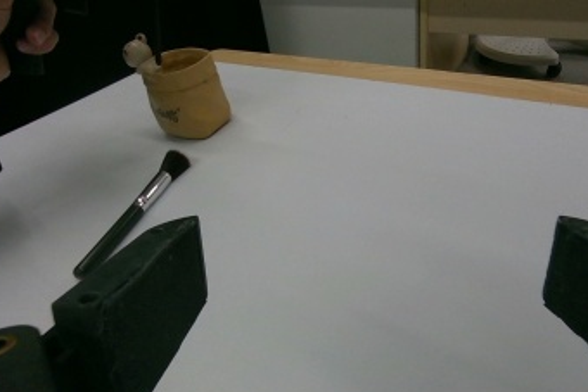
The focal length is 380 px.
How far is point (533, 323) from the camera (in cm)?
20.6
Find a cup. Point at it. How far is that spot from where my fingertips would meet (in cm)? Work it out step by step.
Where the fingertips would meet: pixel (369, 228), depth ≈ 11.2 cm
Cup: pixel (185, 94), depth ≈ 37.8 cm
Ahead = object depth - fingertip depth = 37.8 - 11.2 = 26.6 cm
Right of the fingertips ≈ -16.4 cm
Down from the fingertips ≈ -12.0 cm
Straight-line distance = √(ahead² + right² + down²) = √(26.6² + (-16.4)² + (-12.0)²) = 33.5 cm
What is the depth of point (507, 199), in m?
0.281
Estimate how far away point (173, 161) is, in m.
0.359
